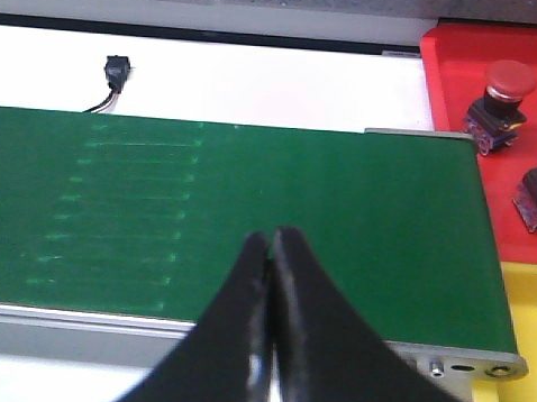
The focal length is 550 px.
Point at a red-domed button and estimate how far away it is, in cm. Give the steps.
Position in the image: (511, 79)
Edge pixels: (487, 80), (536, 80)
Apparent span = 536 - 487 = 49 px
Actual span ~ 3.5 cm
Distance from the camera = focal length * actual span / apparent span = 550 * 3.5 / 49 = 39.3 cm
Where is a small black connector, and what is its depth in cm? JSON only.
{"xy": [117, 69], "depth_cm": 52.0}
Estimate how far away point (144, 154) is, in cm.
37.5
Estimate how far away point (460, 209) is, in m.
0.349
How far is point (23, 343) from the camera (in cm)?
33.5
